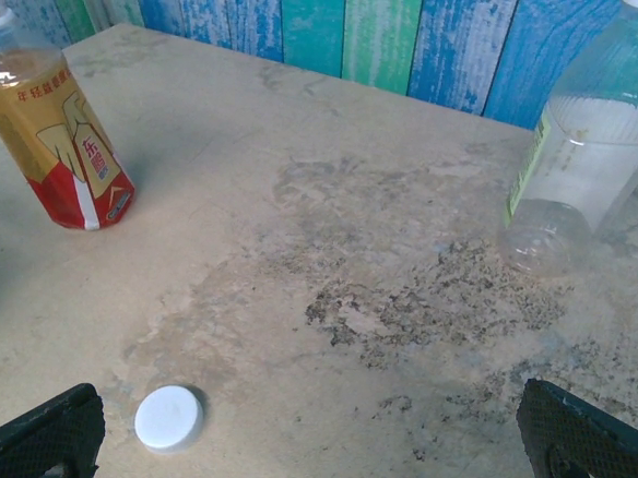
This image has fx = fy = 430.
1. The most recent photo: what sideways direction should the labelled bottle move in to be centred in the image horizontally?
right
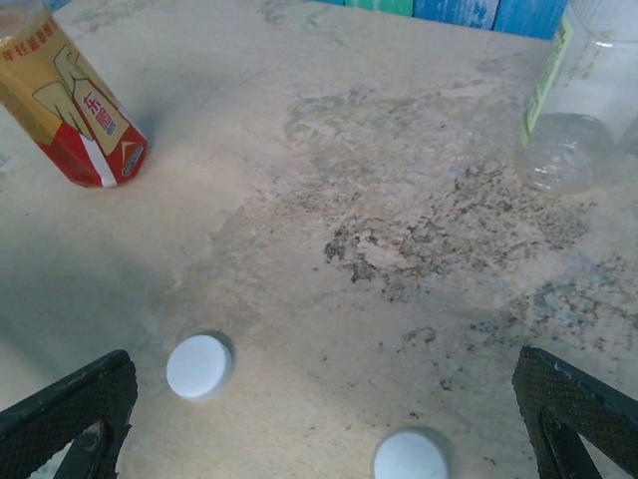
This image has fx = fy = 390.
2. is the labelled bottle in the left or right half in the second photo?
left
